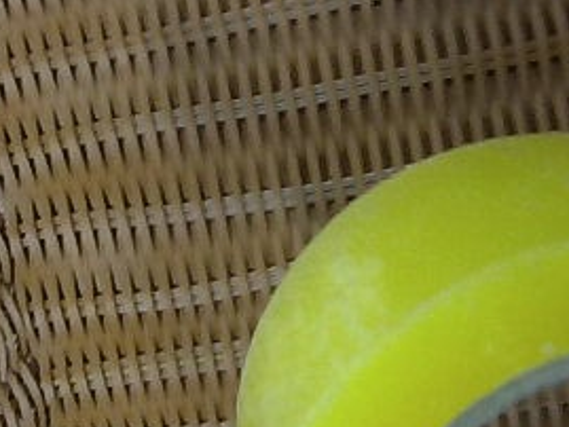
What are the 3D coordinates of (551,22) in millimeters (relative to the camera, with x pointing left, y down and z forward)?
(-69, -50, 256)

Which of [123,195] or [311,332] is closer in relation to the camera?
[311,332]

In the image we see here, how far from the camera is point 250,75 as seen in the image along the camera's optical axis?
0.265m

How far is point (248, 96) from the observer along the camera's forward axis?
0.872 ft

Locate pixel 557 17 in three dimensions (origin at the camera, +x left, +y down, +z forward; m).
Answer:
(-0.070, -0.050, 0.254)

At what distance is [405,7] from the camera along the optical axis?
257 mm

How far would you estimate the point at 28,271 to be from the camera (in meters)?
0.286

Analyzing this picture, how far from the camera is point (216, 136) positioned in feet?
0.884

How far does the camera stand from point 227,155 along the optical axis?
27.1 cm

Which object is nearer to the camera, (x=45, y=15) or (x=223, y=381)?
(x=45, y=15)

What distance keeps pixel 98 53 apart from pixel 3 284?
0.075 metres

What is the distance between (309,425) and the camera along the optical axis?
0.414ft

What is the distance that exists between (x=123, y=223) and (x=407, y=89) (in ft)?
0.289

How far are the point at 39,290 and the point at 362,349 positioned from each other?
181 mm

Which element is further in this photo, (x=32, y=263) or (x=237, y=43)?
(x=32, y=263)

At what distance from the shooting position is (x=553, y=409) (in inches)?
10.87

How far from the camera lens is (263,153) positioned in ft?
0.885

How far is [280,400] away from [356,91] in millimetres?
139

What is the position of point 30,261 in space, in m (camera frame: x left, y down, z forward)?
(0.075, 0.014, 0.285)

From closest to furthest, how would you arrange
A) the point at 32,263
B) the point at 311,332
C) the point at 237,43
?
the point at 311,332 → the point at 237,43 → the point at 32,263

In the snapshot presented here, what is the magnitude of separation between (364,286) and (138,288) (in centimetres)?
15.8

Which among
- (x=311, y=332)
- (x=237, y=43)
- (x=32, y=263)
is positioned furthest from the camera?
(x=32, y=263)

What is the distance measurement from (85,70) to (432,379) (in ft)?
0.568
